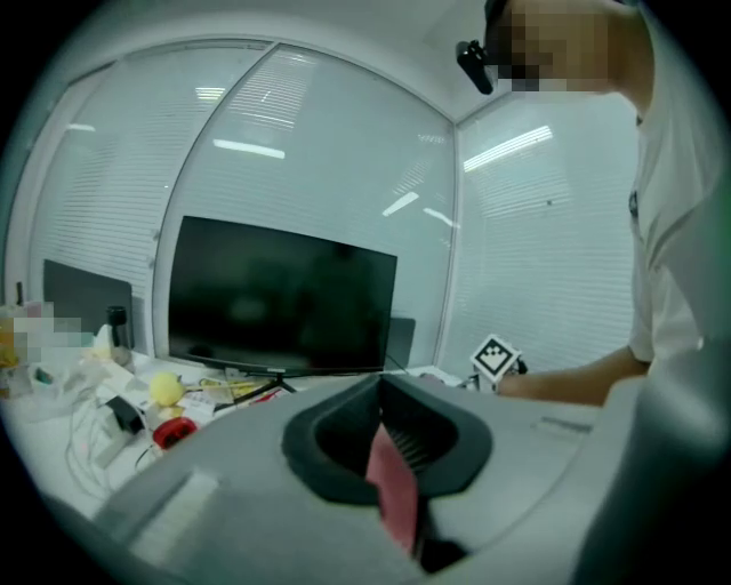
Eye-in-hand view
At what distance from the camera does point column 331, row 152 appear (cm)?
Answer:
60.4cm
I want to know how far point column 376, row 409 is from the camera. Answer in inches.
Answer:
3.7in
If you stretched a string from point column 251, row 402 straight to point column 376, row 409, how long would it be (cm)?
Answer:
50.9cm
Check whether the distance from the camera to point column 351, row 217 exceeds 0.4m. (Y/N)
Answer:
Y
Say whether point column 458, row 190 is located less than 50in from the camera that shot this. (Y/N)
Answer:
Y
